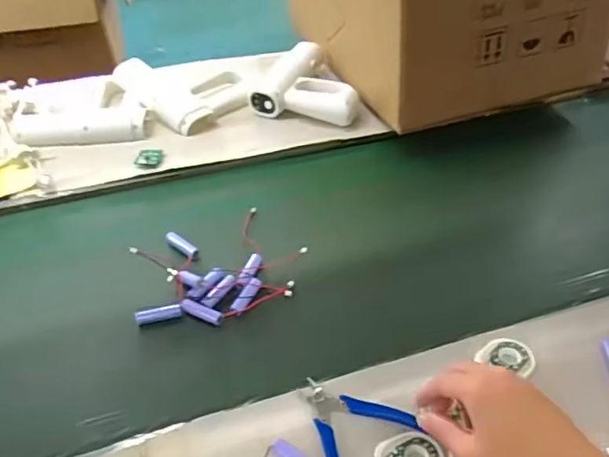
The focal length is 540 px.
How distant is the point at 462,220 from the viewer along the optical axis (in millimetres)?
969

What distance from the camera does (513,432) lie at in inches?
14.80

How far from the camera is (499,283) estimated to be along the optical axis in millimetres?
1000

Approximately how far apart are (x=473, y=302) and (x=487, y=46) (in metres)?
0.460

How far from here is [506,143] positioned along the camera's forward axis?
0.921 metres

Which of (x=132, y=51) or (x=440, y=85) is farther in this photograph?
(x=132, y=51)

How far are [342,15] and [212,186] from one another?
0.367m

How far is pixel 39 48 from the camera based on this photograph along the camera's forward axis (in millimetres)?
1483

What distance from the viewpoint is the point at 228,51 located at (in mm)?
2630

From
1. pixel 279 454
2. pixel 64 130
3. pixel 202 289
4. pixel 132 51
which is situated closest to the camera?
pixel 279 454

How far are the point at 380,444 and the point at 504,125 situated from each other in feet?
2.008

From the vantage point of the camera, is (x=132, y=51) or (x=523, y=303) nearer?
(x=523, y=303)

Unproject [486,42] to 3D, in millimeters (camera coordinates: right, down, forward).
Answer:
(259, -264, 773)

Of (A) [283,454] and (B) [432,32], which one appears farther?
(B) [432,32]

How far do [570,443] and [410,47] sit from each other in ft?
1.817

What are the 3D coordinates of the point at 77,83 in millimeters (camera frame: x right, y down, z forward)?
(-404, -257, 969)

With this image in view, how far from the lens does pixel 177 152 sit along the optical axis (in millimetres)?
839

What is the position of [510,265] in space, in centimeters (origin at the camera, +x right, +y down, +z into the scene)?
(37.7, 6.9, 99.7)

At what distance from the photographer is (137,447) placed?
0.490 m

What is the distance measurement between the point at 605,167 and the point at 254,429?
1.596 meters

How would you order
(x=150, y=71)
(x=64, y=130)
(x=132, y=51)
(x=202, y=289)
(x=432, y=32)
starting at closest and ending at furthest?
(x=202, y=289) < (x=432, y=32) < (x=64, y=130) < (x=150, y=71) < (x=132, y=51)

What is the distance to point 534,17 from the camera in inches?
30.43

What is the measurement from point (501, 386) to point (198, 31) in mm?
2482
